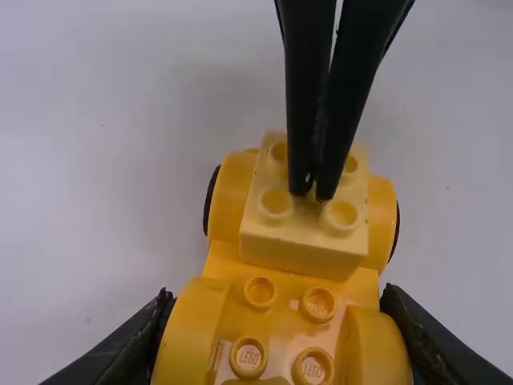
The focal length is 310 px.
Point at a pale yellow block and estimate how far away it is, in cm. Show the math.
Location: (304, 249)
Edge pixels: (248, 195), (367, 217)
Apparent size = √((367 - 248)² + (217 - 195)²) = 121 px
True size ≈ 3.2 cm
Distance = focal length · true size / apparent size = 310 · 3.2 / 121 = 8.2 cm
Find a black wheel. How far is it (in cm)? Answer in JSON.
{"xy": [208, 210], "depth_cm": 10.2}
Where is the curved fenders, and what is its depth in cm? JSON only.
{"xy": [193, 325], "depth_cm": 6.9}
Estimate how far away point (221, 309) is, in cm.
7.5
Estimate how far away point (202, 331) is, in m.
0.068
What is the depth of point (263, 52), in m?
0.195
